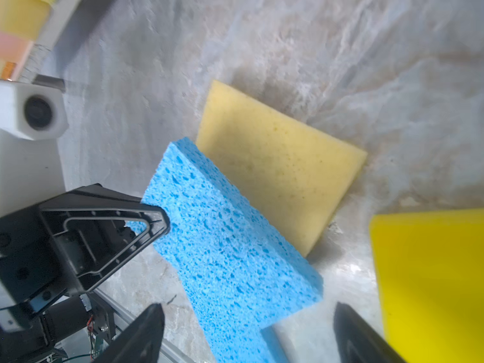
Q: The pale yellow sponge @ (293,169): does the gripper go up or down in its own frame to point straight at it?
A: up
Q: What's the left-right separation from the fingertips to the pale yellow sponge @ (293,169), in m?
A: 0.030m right
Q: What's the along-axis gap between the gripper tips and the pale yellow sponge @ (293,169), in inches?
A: roughly 2.6in
